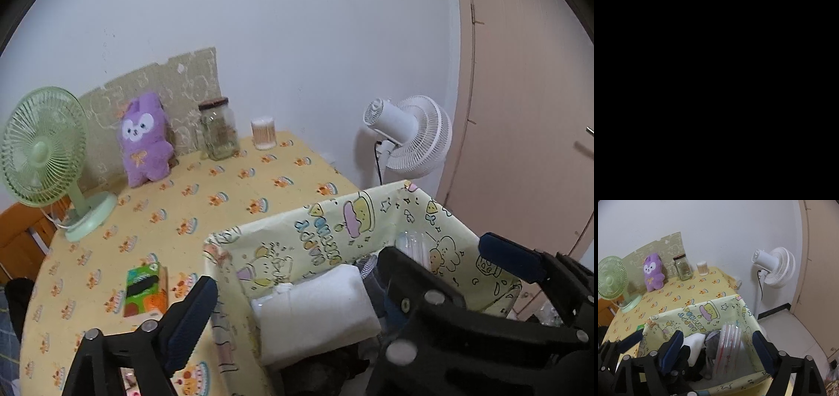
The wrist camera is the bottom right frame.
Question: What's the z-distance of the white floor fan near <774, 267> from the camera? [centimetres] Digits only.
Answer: 55.5

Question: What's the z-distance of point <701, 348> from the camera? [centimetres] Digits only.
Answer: 16.3

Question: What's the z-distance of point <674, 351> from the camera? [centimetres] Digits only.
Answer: 7.9

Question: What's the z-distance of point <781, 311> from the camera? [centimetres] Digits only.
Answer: 118.0

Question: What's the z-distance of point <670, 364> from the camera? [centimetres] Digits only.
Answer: 6.6

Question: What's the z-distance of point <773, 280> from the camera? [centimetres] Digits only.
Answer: 56.9

